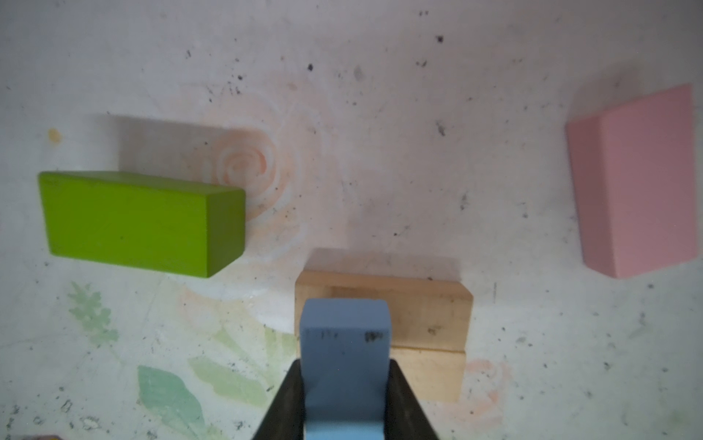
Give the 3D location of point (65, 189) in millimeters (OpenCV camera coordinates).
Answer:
(-96, -14, 85)

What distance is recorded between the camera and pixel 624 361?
119mm

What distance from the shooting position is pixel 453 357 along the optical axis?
0.107 meters

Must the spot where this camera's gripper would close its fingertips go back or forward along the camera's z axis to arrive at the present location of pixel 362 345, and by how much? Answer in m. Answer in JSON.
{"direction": "back", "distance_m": 0.018}

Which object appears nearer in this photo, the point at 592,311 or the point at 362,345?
the point at 362,345

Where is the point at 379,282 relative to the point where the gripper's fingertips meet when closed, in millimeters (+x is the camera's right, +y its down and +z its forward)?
(16, -30, 14)

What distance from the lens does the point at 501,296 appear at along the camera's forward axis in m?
0.115

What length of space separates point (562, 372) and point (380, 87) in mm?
154

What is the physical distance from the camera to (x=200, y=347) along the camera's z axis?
0.131 meters

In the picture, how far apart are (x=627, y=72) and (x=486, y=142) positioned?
5.5 cm

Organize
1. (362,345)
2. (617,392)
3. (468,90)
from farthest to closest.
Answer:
(617,392) → (468,90) → (362,345)

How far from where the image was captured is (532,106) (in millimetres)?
98

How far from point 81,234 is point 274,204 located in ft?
0.223

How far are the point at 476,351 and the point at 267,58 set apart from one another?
157 mm

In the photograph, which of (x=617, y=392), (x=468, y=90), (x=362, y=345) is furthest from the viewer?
(x=617, y=392)

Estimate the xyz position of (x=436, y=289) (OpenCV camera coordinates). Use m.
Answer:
(0.040, 0.023, 0.106)

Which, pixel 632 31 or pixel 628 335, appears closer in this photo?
pixel 632 31

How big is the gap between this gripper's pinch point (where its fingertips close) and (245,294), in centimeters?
6.0

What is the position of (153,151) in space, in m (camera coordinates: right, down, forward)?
(-0.085, -0.034, 0.110)

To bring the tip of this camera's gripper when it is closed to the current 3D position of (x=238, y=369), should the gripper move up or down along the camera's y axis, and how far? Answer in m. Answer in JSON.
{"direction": "down", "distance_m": 0.018}

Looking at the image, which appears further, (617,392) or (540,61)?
(617,392)

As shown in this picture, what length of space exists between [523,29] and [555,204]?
0.216 feet

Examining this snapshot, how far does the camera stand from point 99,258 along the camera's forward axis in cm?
9.0

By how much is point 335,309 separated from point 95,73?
0.450ft

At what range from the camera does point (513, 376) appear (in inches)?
4.87

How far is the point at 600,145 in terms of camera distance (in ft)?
0.291

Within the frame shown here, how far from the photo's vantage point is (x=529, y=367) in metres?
0.122
